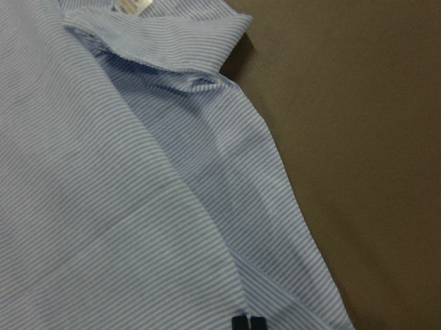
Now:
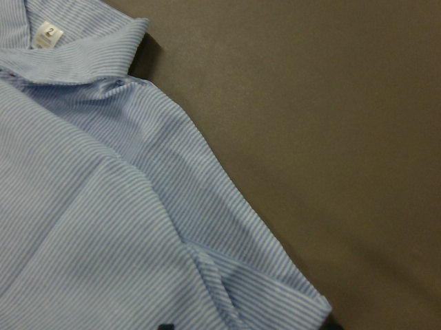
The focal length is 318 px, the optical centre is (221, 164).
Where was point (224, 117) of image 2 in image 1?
[307, 145]
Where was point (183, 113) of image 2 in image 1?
[267, 130]
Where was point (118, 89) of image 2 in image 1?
[207, 87]
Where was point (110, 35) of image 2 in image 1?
[207, 23]
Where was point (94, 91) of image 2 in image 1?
[180, 81]
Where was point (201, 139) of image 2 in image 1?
[279, 161]
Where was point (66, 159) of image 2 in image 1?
[145, 152]
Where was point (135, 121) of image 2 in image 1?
[215, 124]
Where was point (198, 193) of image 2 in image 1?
[265, 217]
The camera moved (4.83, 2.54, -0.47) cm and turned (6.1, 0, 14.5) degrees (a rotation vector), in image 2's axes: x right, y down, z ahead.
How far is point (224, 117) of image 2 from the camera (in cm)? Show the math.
Same point in image 1: (307, 145)
Lens distortion: small
Corrected for the turn = (307, 145) rotated by (-6.1, 0, -14.5) degrees = (303, 158)
Disparity in x = 303 - 224 = 79 px
Pixels from centre = 303 - 221 = 82 px
Depth = (focal length * move right - pixels from centre * move ahead) / disparity = (318 * 4.83 - 82 * (-0.47)) / 79 = (1535.94 - (-38.54)) / 79 = 1574.48 / 79 = 19.9 cm
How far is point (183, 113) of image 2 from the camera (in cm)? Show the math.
Same point in image 1: (267, 130)
Lens distortion: small
Corrected for the turn = (267, 130) rotated by (-6.1, 0, -14.5) degrees = (261, 153)
Disparity in x = 261 - 183 = 78 px
Pixels from centre = 261 - 221 = 40 px
Depth = (focal length * move right - pixels from centre * move ahead) / disparity = (318 * 4.83 - 40 * (-0.47)) / 78 = (1535.94 - (-18.8)) / 78 = 1554.74 / 78 = 19.9 cm
